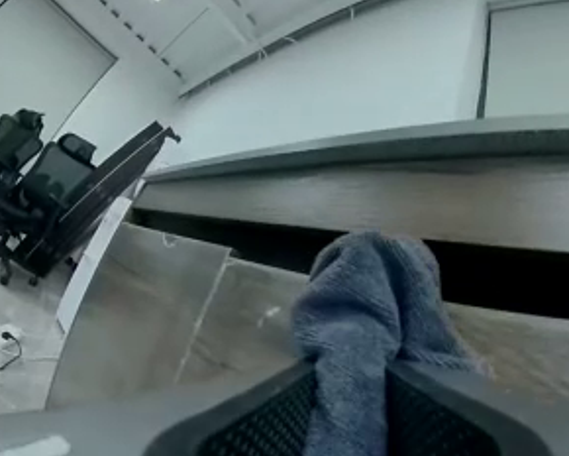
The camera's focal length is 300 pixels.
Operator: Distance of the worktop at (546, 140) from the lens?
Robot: 0.3 feet
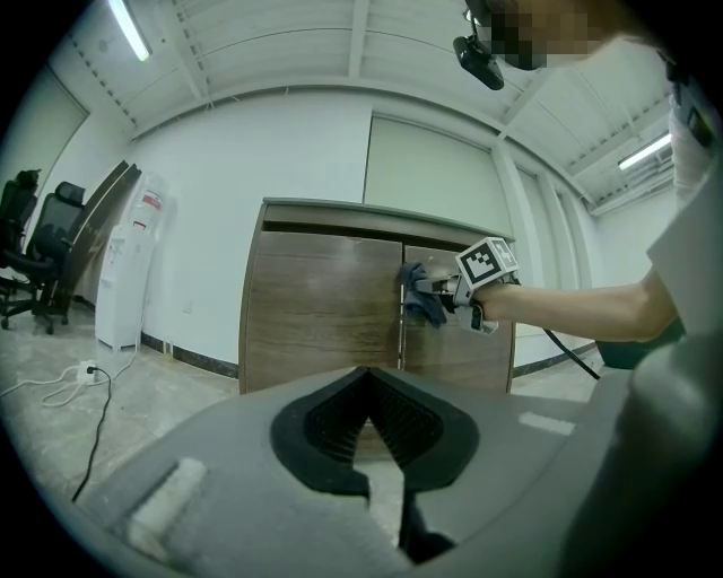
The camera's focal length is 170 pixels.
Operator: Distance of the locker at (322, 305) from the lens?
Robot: 1.2 feet
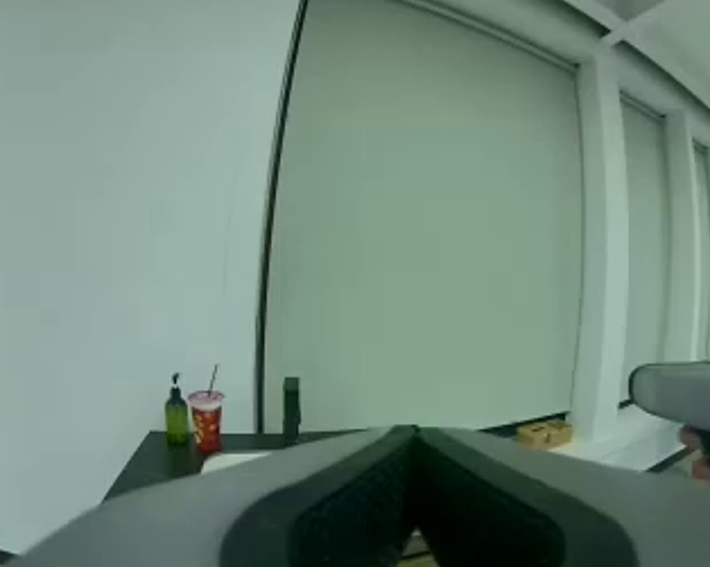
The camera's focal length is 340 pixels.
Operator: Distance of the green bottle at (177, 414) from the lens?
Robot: 2.6 feet
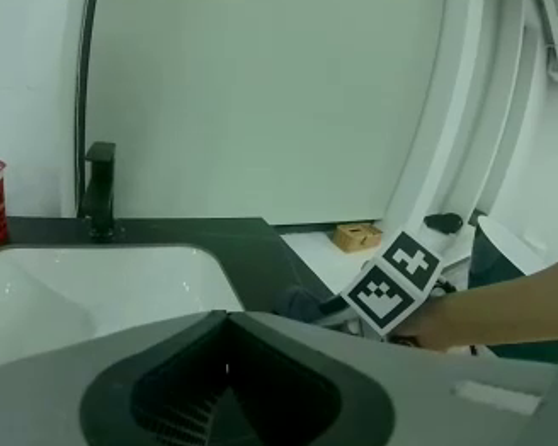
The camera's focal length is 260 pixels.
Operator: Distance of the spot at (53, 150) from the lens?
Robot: 1.4 feet
